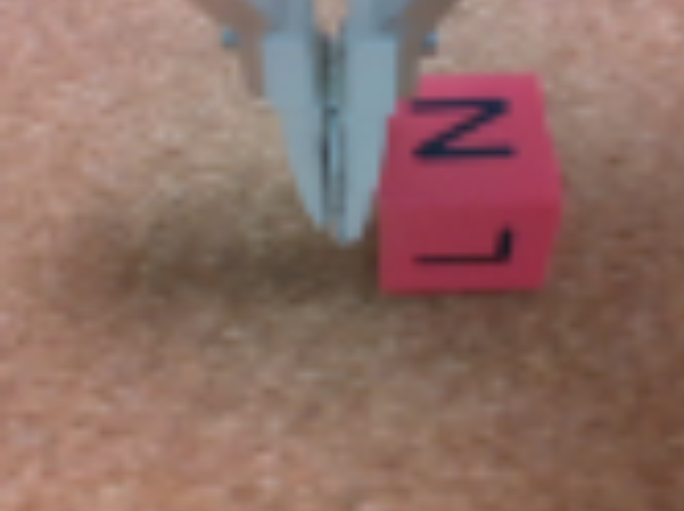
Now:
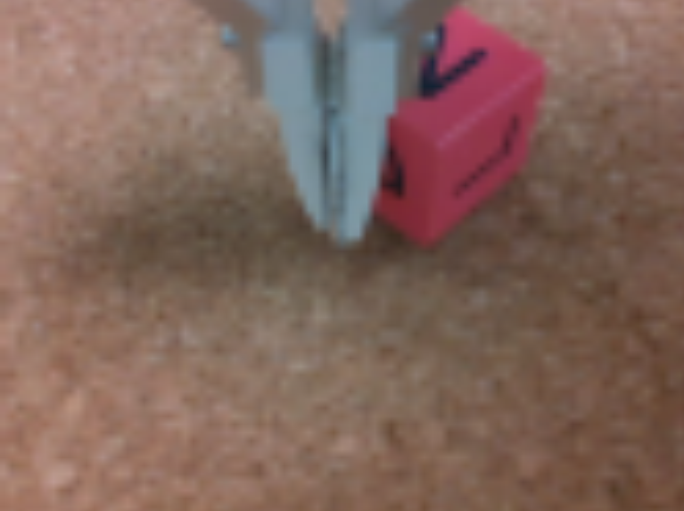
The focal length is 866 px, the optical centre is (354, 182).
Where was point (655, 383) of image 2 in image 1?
out of view
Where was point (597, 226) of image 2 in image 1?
out of view
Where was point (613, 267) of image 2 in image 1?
out of view
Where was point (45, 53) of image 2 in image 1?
[642, 16]
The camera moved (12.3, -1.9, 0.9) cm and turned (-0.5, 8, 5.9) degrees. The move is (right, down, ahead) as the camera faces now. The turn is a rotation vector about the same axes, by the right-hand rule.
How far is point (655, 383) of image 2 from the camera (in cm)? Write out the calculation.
Match in image 1: out of view, so can't triangulate
Estimated depth ≈ 17.6 cm
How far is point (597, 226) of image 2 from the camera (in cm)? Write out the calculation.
Match in image 1: out of view, so can't triangulate
Estimated depth ≈ 19.8 cm
